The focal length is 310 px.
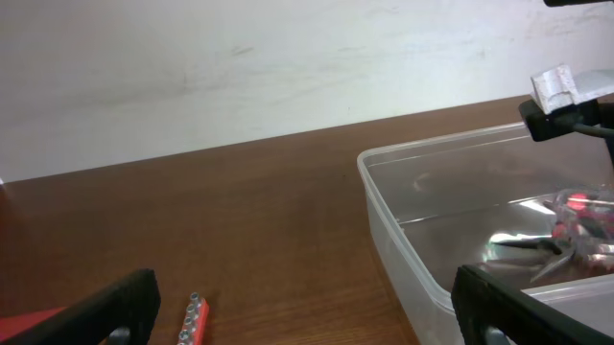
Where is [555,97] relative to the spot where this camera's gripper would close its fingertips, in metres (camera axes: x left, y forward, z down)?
(-0.173, 0.119, -0.086)

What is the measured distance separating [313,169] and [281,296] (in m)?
0.239

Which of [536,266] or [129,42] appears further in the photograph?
[129,42]

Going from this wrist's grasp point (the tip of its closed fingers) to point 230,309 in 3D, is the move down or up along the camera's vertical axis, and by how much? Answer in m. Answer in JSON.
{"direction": "down", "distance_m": 0.095}

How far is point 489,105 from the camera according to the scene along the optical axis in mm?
625

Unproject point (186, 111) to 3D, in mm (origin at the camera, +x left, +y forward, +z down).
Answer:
(232, 590, -117)

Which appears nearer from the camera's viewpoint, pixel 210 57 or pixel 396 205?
pixel 396 205

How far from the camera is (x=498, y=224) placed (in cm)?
33.9

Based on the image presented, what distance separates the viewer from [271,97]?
0.595 meters

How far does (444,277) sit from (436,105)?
1.456ft

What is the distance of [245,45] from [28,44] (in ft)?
1.168

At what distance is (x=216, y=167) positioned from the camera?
0.552 meters

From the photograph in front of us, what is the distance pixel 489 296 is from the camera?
0.077 m

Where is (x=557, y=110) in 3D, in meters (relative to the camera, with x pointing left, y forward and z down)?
(-0.175, 0.216, -0.044)

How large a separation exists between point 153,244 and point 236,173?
17.5cm

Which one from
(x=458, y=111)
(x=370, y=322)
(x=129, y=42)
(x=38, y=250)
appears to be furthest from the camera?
(x=458, y=111)

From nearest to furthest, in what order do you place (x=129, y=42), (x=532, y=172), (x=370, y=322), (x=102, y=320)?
1. (x=102, y=320)
2. (x=370, y=322)
3. (x=532, y=172)
4. (x=129, y=42)

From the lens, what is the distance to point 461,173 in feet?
1.100

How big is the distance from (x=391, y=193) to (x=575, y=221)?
0.181 m

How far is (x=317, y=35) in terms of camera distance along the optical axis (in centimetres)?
55.5

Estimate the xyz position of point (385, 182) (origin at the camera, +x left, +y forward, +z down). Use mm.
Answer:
(-80, 326, 10)

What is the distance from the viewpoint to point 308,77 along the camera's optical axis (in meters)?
0.586

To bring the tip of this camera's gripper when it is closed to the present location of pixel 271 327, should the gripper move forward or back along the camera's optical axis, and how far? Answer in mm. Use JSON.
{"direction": "forward", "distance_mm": 176}

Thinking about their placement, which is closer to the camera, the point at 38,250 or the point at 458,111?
the point at 38,250

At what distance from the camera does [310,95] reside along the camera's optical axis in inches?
23.68

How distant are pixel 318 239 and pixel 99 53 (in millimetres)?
497

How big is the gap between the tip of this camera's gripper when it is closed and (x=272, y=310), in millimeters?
215
